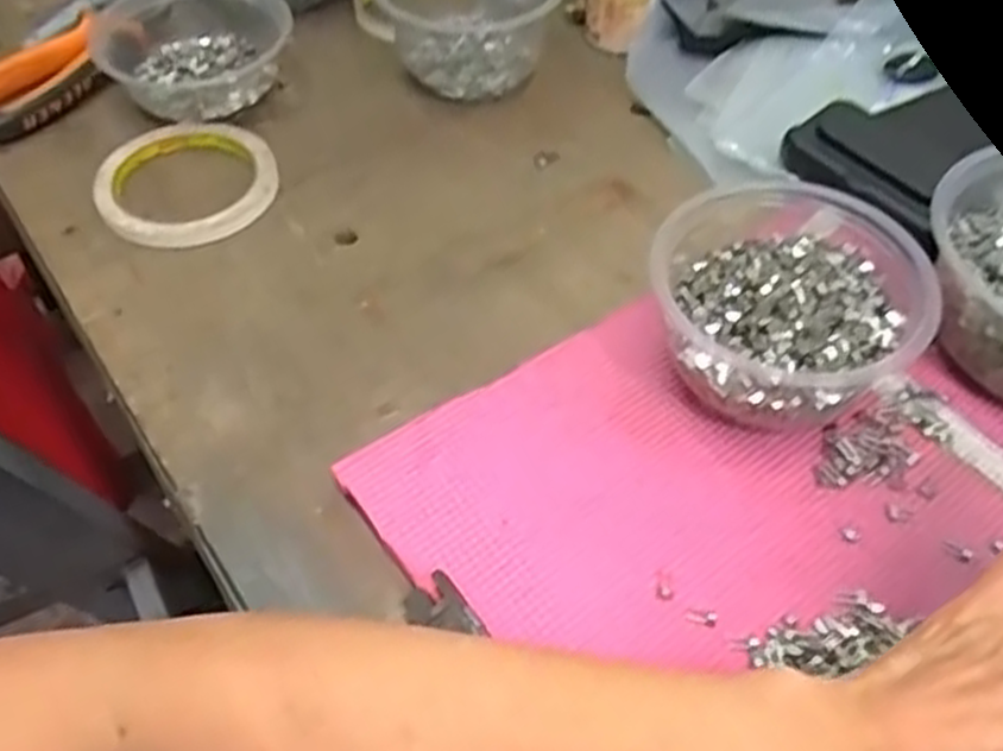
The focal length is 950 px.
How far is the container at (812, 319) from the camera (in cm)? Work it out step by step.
Endpoints: (651, 288), (940, 288)
Real size ≈ 12.7 cm
Apparent size = 940 - 651 = 289 px
Depth = focal length · real size / apparent size = 950 · 12.7 / 289 = 41.7 cm
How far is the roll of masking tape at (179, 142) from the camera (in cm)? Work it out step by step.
Endpoints: (91, 187), (279, 187)
Real size ≈ 10.6 cm
Apparent size = 279 - 91 = 188 px
Depth = focal length · real size / apparent size = 950 · 10.6 / 188 = 53.6 cm
